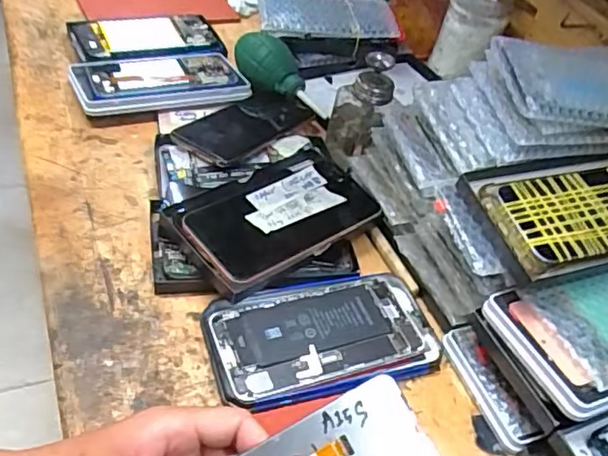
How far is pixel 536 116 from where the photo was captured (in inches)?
16.82

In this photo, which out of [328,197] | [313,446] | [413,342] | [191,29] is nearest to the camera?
[313,446]

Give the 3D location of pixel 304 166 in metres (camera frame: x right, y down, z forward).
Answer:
(0.000, -0.057, 0.542)

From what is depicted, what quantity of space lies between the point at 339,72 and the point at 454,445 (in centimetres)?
46.9

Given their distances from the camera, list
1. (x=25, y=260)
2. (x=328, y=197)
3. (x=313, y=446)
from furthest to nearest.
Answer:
(x=25, y=260)
(x=328, y=197)
(x=313, y=446)

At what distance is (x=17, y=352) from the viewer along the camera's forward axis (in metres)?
1.100

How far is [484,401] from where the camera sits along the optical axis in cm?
42.6

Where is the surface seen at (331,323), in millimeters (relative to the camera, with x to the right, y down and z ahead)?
(21, 74, 450)

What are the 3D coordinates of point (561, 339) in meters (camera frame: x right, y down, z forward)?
(0.171, 0.074, 0.390)

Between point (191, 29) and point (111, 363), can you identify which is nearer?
point (111, 363)

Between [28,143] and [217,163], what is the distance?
0.588 ft

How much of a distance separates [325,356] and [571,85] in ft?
0.899

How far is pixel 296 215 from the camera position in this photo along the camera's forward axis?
491 millimetres

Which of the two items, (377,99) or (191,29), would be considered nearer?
(377,99)

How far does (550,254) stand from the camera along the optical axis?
411 millimetres

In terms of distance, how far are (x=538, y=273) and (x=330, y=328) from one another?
15.4 cm

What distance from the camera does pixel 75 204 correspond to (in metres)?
0.500

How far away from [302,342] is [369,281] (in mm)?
88

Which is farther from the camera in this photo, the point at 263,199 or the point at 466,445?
the point at 263,199

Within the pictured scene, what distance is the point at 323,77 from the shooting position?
0.715m

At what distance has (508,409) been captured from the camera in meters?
0.417

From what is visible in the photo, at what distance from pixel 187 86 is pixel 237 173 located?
14.9cm

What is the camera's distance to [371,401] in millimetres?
323
